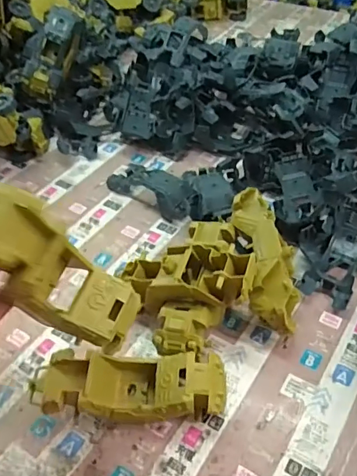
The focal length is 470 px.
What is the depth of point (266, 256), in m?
0.493
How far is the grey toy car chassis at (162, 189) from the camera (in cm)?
65.1
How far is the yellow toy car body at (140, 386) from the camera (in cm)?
43.1
